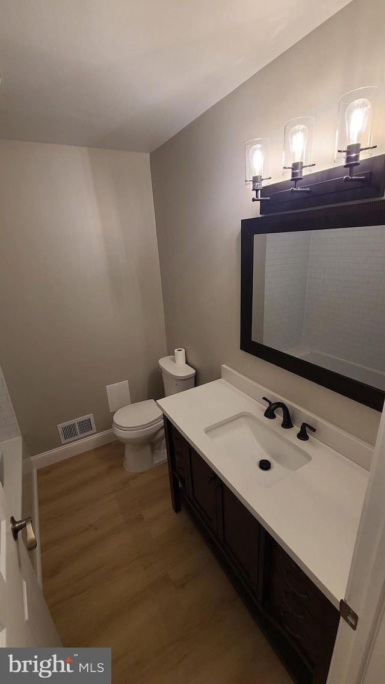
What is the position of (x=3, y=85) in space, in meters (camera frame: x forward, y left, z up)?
(1.19, 0.81, 1.09)

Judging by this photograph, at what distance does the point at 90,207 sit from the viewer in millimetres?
2010

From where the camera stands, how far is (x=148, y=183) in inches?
85.5

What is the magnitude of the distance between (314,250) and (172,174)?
1.26 metres

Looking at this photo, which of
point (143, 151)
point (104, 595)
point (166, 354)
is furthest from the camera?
point (166, 354)

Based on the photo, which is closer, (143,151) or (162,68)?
(162,68)

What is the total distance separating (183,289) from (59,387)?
1.25 metres

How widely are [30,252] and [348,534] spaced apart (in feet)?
7.35

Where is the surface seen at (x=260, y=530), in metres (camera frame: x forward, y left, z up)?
(1.02, -0.25, -0.69)

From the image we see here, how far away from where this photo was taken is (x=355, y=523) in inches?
35.6

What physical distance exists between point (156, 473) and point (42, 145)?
95.6 inches

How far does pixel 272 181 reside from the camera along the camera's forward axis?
4.09 feet

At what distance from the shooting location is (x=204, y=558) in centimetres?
159

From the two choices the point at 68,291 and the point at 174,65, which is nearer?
the point at 174,65

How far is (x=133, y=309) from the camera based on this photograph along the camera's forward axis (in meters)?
2.38

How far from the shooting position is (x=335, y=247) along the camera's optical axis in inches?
41.6

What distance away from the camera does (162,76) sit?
120 centimetres

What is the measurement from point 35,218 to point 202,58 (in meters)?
1.36

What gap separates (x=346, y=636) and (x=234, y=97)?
1966 millimetres

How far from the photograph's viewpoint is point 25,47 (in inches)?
38.7

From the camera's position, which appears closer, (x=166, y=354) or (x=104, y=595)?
(x=104, y=595)

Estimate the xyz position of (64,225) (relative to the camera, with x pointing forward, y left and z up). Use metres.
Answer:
(1.96, 0.89, 0.81)

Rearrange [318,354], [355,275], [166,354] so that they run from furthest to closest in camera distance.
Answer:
[166,354] > [318,354] > [355,275]
